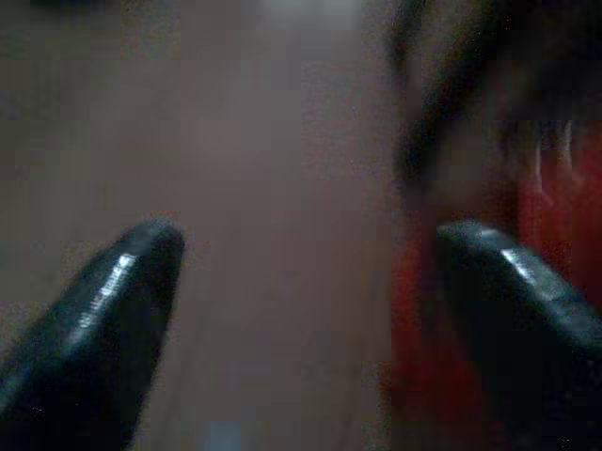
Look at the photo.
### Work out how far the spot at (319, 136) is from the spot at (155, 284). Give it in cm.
Around 81.4 cm.

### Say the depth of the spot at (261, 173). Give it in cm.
Around 83.3 cm.

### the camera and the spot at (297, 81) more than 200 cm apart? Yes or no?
No.

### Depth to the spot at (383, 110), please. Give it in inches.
Around 35.4 in.

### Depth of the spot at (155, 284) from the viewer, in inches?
Around 3.2 in.

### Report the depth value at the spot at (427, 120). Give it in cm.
Around 82.1 cm.

